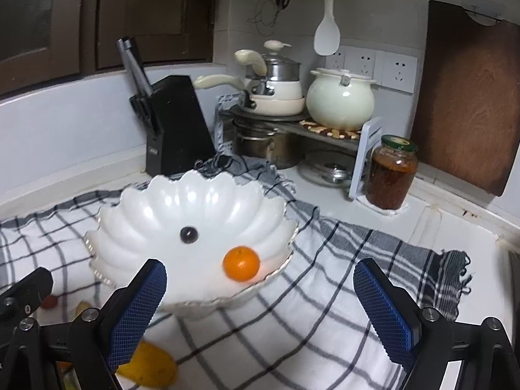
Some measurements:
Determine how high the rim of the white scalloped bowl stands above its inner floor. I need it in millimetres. 61 mm
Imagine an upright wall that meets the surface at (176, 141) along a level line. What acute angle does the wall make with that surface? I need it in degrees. 1°
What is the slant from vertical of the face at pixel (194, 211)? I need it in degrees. 53°
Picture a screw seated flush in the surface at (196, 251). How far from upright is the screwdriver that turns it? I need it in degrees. 3°
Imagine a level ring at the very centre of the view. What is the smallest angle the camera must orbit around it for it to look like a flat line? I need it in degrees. 30°
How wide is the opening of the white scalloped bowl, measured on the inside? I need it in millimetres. 273 mm
